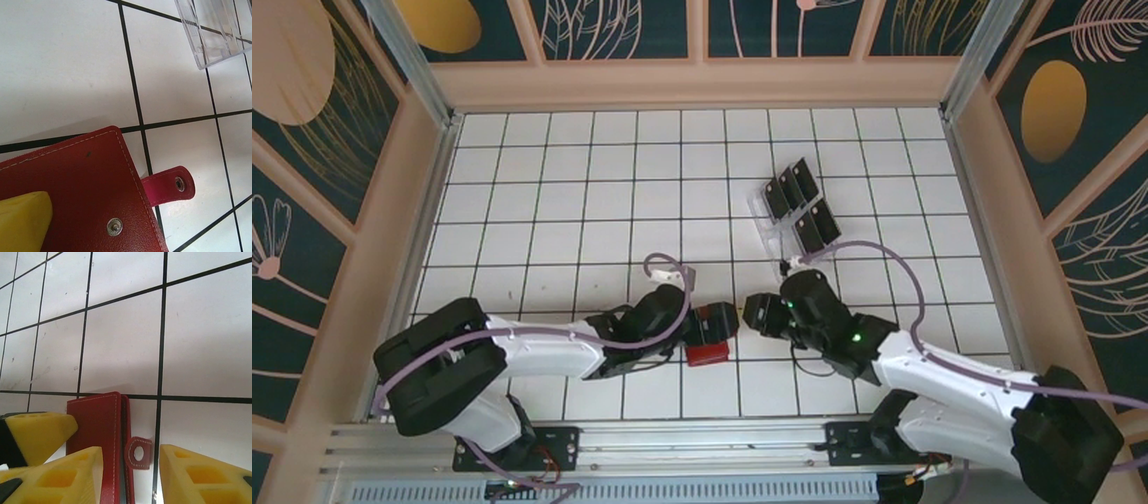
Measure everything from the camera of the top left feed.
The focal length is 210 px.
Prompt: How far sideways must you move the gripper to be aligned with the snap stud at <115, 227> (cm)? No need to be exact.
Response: 2 cm left.

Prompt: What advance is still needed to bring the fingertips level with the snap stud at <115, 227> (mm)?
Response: About 6 mm.

